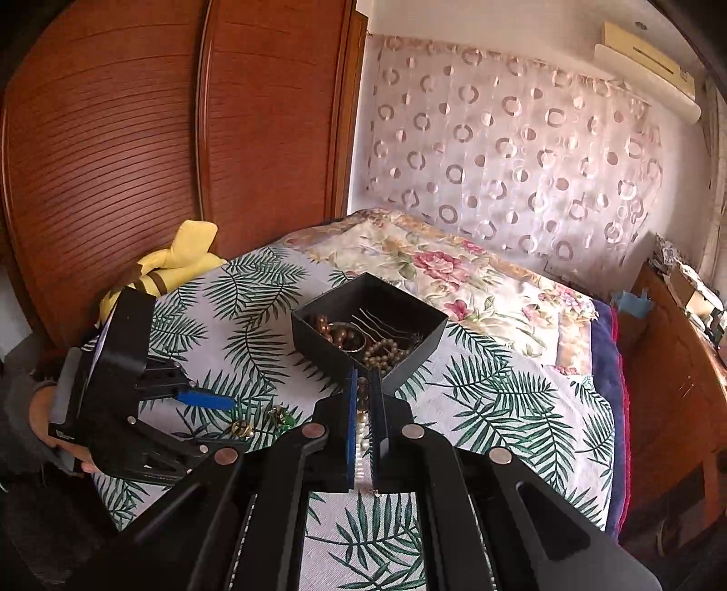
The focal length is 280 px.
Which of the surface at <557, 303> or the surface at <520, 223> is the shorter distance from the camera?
surface at <557, 303>
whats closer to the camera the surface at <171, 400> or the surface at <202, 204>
surface at <171, 400>
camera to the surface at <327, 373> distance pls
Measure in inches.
11.7
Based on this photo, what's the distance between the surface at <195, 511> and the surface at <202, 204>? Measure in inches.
39.2
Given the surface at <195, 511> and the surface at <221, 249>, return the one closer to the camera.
surface at <195, 511>
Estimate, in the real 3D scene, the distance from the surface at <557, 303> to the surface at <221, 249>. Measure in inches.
55.6
